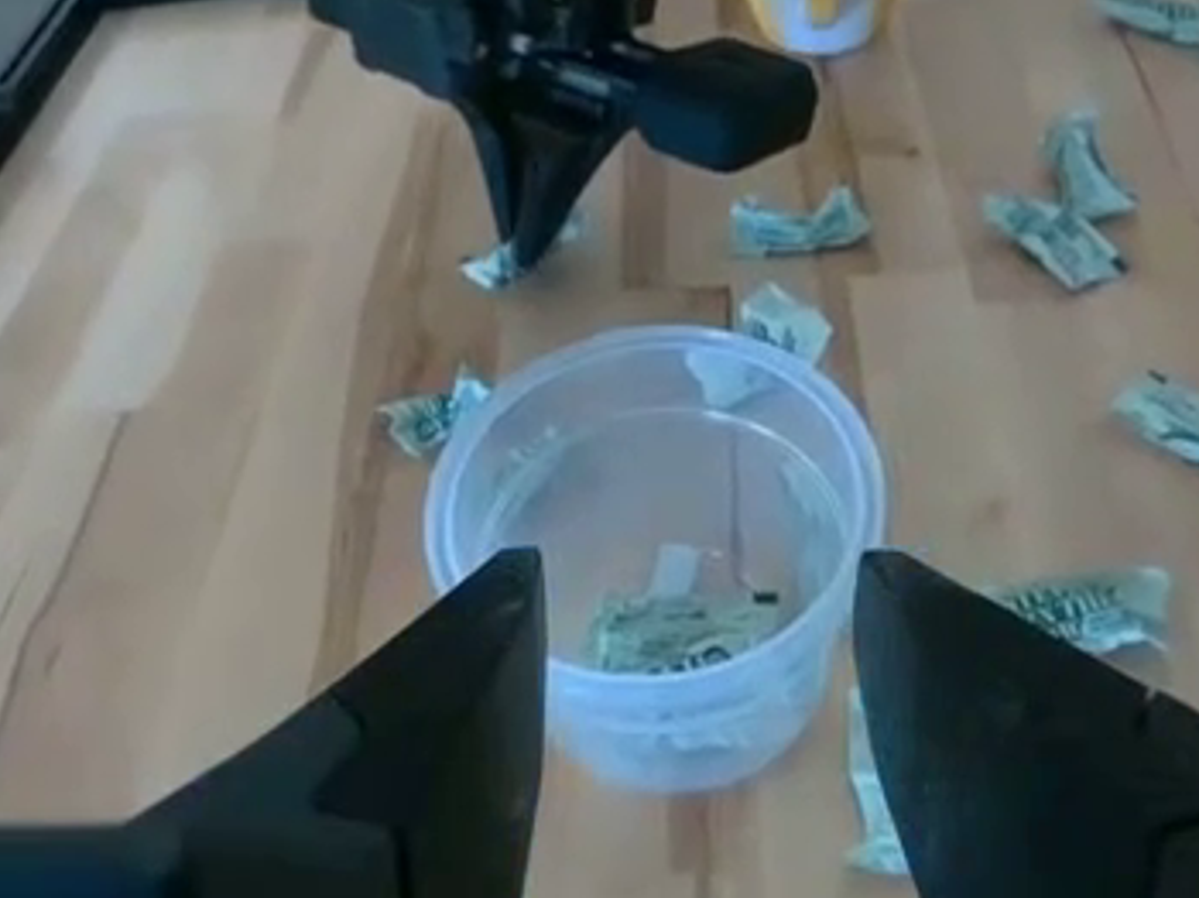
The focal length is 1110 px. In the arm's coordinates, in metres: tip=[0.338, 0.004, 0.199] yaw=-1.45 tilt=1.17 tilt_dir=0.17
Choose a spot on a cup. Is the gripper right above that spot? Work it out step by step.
Cup: pixel (656, 550)
Spot straight below the gripper: below the picture
Gap right in the picture ≈ -0.017 m
Gap up in the picture ≈ 0.154 m
Picture right, in the arm's axes = (cos(yaw), sin(yaw)) = (cos(-1.45), sin(-1.45)) = (0.121, -0.993)
Picture up, in the arm's axes = (-sin(yaw), cos(yaw)) = (0.993, 0.121)
Move = gap right * picture right + gap up * picture up = -0.017 * (0.121, -0.993) + 0.154 * (0.993, 0.121) = (0.151, 0.036) m
New position = tip + move = (0.338, 0.004) + (0.151, 0.036) = (0.489, 0.040) m
Length of the move = sqrt(0.151^2 + 0.036^2) = 0.155 m
Lined up (within 0.02 m)? 0.155 >= 0.02, so no
